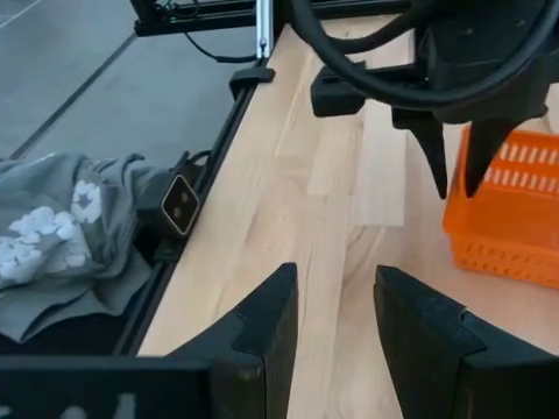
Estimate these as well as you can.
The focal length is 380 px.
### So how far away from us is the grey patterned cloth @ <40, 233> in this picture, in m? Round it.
0.63 metres

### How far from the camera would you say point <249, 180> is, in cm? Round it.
39 centimetres

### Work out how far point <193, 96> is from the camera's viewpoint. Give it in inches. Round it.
85 inches

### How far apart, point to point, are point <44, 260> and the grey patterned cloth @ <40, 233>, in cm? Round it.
5 centimetres

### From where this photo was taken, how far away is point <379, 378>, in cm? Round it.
24 centimetres

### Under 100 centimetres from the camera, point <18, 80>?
no

